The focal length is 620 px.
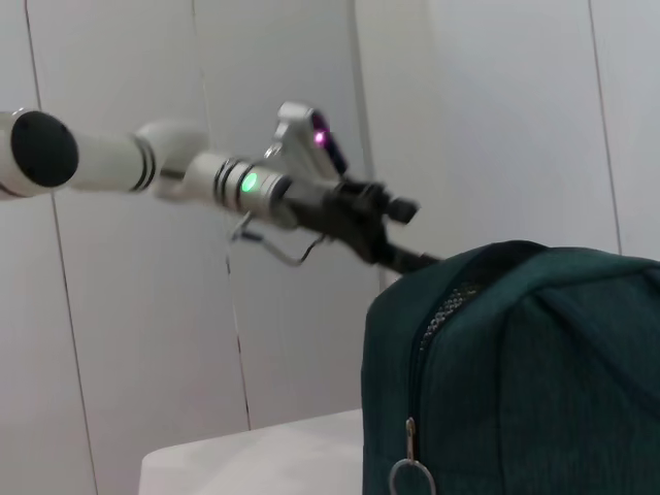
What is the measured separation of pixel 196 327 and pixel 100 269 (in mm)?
258

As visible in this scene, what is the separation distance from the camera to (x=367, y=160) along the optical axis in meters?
1.563

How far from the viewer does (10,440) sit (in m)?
1.418

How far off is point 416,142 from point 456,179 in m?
0.188

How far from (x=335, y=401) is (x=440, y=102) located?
79.8 cm

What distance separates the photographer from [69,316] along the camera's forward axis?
1446 millimetres

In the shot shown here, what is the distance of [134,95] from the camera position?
1.477 metres

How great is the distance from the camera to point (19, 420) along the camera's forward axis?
1.422 meters

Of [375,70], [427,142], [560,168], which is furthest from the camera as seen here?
[375,70]

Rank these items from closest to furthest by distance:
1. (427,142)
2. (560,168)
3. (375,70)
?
(560,168) < (427,142) < (375,70)

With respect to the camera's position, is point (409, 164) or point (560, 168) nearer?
point (560, 168)

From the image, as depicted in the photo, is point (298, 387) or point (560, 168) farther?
point (298, 387)

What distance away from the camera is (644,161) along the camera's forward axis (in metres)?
0.706

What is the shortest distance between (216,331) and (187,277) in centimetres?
14.7

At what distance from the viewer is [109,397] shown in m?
1.462

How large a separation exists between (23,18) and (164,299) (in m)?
0.717

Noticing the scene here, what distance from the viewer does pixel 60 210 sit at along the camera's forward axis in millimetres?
1444

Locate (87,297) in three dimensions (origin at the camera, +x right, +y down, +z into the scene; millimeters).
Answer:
(-577, 109, 1454)

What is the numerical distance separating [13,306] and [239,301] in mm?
501

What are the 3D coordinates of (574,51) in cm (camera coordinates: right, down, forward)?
(29.5, -24.7, 78.1)

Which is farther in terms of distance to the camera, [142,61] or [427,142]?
[142,61]

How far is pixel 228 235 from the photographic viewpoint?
1516 millimetres

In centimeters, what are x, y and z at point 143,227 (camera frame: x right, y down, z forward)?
(-45.5, -5.4, 148.0)
